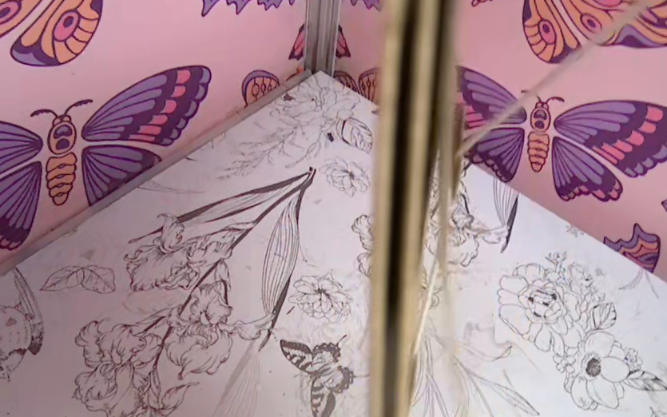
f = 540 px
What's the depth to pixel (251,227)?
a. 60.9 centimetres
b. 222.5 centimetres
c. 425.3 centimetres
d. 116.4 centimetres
a.
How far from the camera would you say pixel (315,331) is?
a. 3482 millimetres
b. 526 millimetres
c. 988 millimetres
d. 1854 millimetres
b.
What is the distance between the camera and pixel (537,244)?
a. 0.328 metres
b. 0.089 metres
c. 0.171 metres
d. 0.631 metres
d.
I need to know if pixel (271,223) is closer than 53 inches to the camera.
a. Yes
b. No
a.
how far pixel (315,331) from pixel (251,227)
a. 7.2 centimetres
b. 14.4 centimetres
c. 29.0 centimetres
b.
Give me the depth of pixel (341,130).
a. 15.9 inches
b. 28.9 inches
b.
